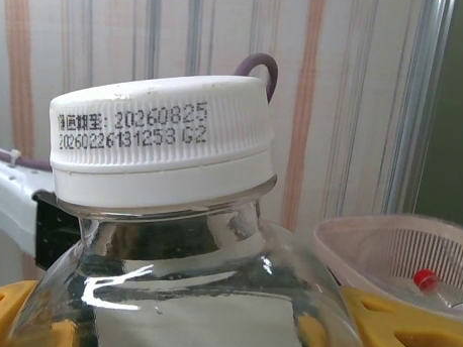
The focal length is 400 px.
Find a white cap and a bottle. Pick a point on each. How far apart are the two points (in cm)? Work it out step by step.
White cap: at (173, 140), depth ≈ 7.3 cm
Bottle: at (187, 300), depth ≈ 7.2 cm
Offset in the image plane ≈ 2.9 cm
Depth offset = 7.3 − 7.2 = 0.1 cm
Distance = √(offset in the image plane² + depth offset²) = √(2.9² + 0.1²) = 2.9 cm
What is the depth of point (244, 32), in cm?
72.3
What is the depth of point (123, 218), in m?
0.08
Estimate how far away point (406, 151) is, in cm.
82.2
